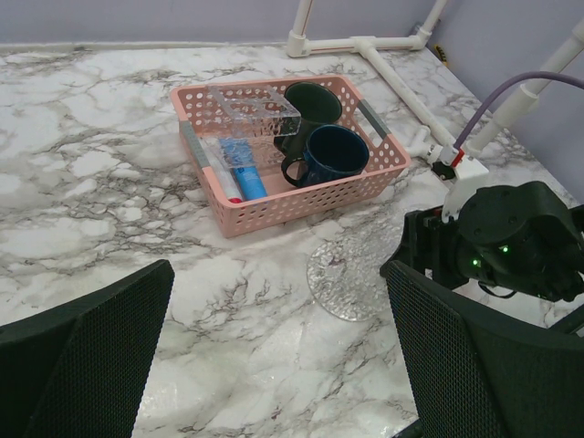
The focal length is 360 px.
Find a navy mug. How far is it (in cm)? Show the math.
Location: (335, 154)
Endpoints: (281, 164), (365, 144)
Size in pixels = sqrt((365 - 281)^2 + (164 - 144)^2) = 86 px
True size: about 12.3 cm
Depth = focal length * true size / size in pixels = 360 * 12.3 / 86 = 51.5 cm
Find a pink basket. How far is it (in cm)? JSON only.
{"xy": [286, 203], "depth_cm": 44.9}
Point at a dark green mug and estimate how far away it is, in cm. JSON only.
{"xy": [317, 104], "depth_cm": 56.0}
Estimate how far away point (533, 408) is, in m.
0.061
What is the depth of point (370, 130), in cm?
67.5
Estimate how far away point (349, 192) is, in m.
0.511
